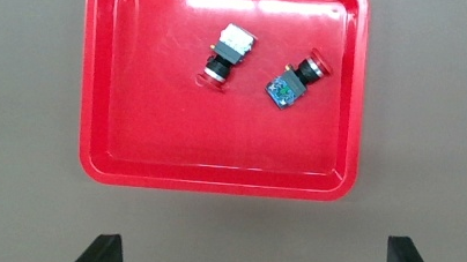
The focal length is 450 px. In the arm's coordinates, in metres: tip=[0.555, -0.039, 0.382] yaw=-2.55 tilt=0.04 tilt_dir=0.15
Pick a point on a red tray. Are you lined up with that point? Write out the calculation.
Red tray: at (156, 129)
Spot straight below the gripper: (286, 107)
Gap right in the picture: about -0.163 m
Gap up in the picture: about -0.030 m
Picture right, in the arm's axes = (cos(yaw), sin(yaw)) = (cos(-2.55), sin(-2.55)) = (-0.830, -0.558)
Picture up, in the arm's axes = (-sin(yaw), cos(yaw)) = (0.558, -0.830)
Move = gap right * picture right + gap up * picture up = -0.163 * (-0.830, -0.558) + (-0.030) * (0.558, -0.830) = (0.119, 0.116) m
New position = tip + move = (0.555, -0.039) + (0.119, 0.116) = (0.674, 0.077) m
Length of the move = sqrt(0.119^2 + 0.116^2) = 0.166 m
Lined up (within 0.02 m)? 0.166 >= 0.02, so no
